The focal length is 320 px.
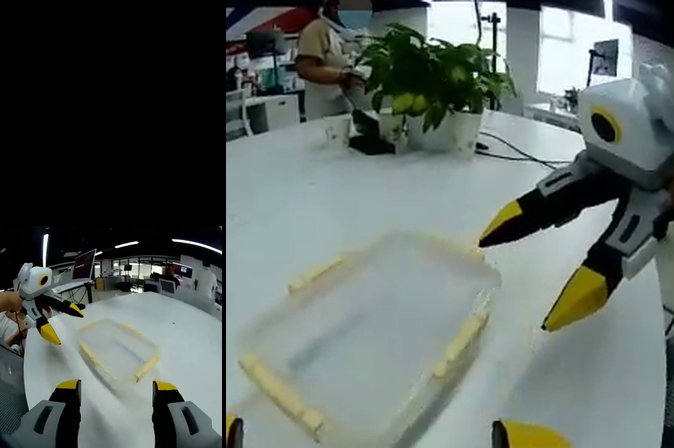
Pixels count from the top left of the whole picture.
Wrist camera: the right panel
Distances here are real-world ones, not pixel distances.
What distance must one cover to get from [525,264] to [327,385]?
26.9 centimetres

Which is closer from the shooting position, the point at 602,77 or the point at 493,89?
the point at 493,89

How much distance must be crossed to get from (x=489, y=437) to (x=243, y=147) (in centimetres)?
97.0

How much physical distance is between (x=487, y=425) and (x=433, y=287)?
157mm

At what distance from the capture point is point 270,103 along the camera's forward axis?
8.756 ft

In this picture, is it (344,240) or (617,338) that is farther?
(344,240)

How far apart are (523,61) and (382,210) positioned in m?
5.69

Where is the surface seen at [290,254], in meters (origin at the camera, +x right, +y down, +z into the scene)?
(-0.183, 0.032, 0.334)

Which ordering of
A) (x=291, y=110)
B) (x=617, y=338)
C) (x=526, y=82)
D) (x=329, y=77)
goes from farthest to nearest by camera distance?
(x=526, y=82) → (x=291, y=110) → (x=329, y=77) → (x=617, y=338)

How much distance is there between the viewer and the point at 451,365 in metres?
0.16

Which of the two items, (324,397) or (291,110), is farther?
(291,110)

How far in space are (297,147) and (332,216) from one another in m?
0.47

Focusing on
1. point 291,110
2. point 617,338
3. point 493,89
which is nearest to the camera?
point 617,338

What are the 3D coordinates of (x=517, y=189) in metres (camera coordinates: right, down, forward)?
(0.137, -0.071, 0.628)

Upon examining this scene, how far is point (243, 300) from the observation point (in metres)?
0.26

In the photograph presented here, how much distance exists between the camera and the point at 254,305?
252 millimetres

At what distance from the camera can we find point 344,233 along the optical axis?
0.39 meters

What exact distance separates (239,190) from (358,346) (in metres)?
0.43

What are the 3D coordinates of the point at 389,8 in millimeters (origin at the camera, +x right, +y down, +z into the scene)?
(-936, -4792, 5789)

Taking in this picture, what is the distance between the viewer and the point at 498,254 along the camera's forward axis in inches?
15.61

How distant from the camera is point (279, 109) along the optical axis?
2.79 m

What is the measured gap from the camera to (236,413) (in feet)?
0.50

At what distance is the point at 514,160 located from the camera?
82.7 cm
